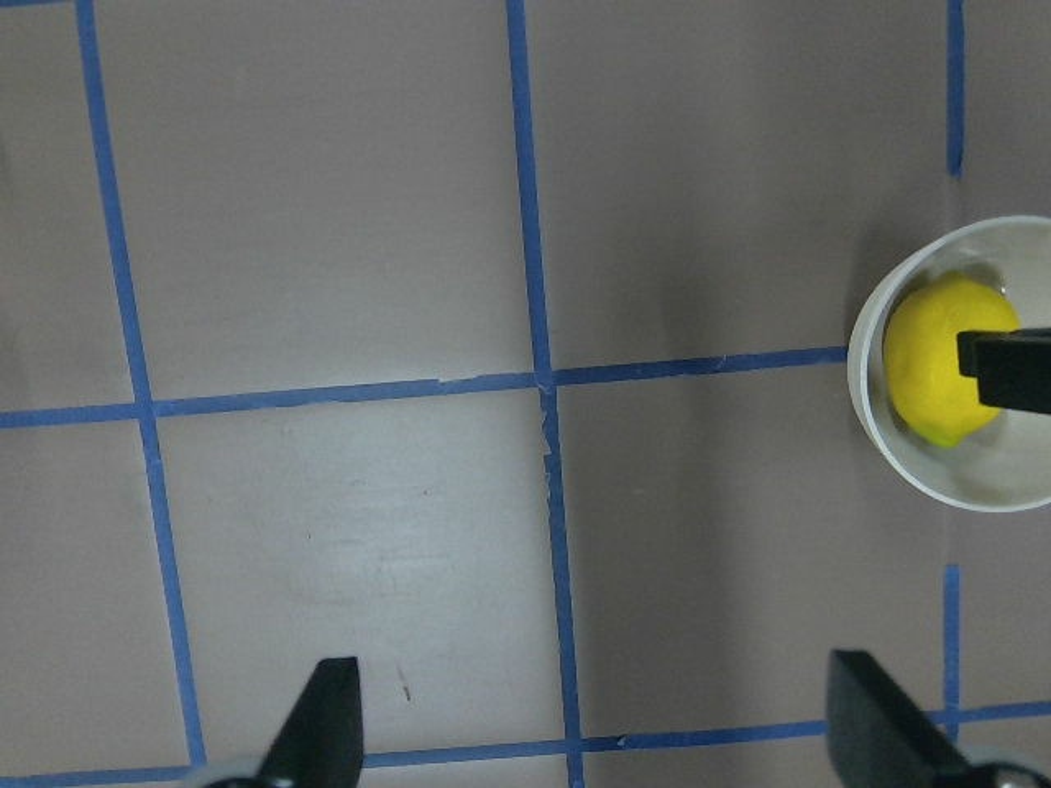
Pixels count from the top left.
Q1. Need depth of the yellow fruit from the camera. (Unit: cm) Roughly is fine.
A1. 40 centimeters.

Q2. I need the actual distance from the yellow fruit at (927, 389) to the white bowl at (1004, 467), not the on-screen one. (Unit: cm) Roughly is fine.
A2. 10 centimeters.

